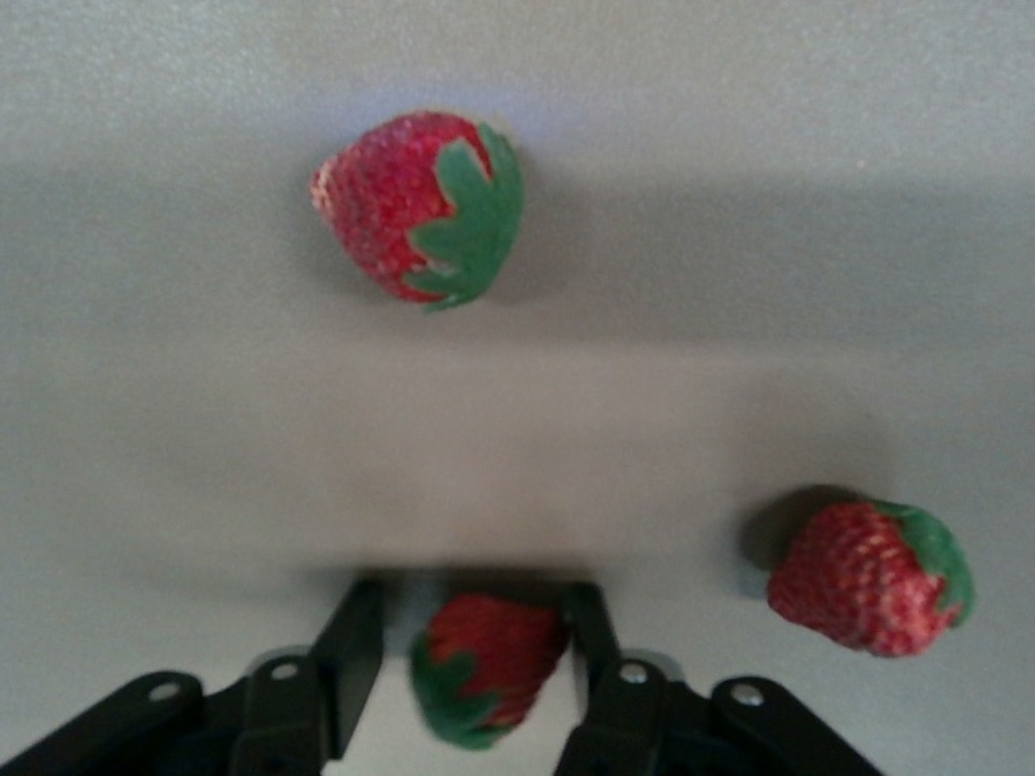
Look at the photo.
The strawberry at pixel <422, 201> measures 3.1 centimetres across.
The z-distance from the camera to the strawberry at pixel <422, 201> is 9.2 centimetres.
